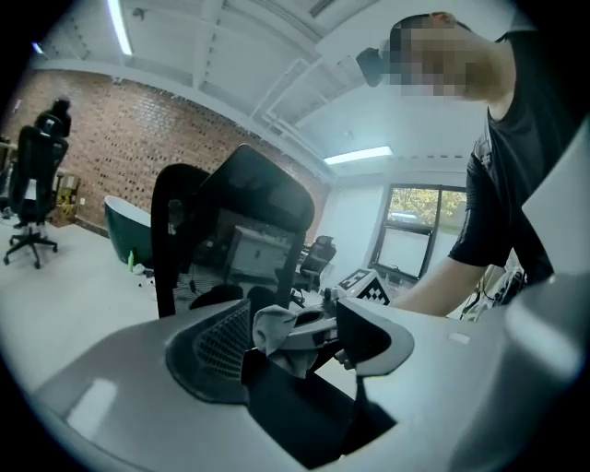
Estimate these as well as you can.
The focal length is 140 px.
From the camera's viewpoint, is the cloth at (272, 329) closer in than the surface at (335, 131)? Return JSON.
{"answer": true}
